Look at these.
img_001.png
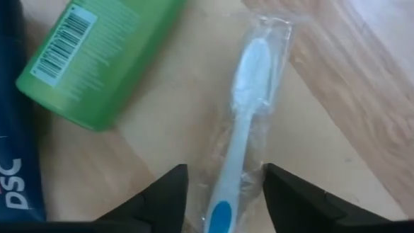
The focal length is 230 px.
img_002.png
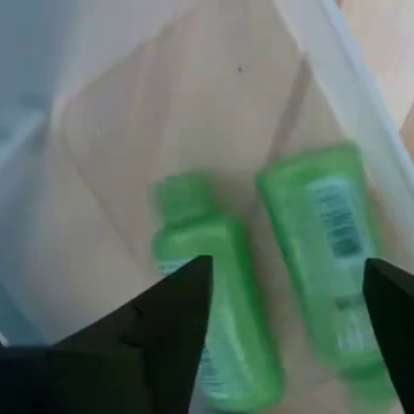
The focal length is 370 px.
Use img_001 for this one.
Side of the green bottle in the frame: left.
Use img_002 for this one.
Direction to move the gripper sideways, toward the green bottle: right.
